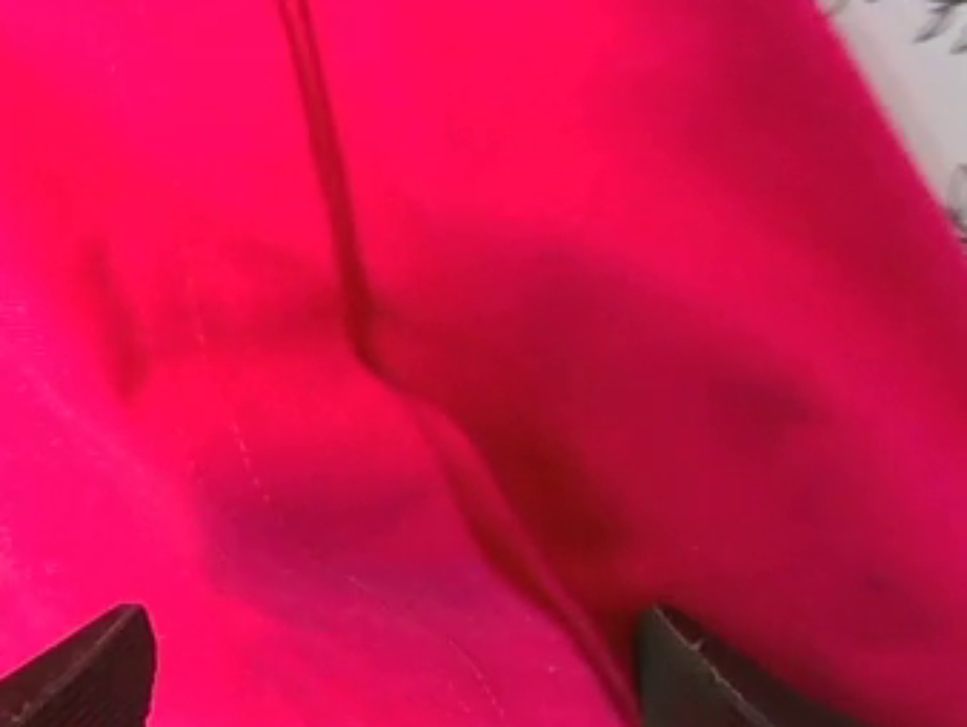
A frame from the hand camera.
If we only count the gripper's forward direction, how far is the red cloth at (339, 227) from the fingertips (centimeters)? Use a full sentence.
The along-axis distance from the fingertips to the red cloth at (339, 227) works out to 3.5 centimeters.
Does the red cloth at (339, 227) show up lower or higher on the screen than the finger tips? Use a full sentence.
The red cloth at (339, 227) is higher in the picture.
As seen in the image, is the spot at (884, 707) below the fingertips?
Yes.
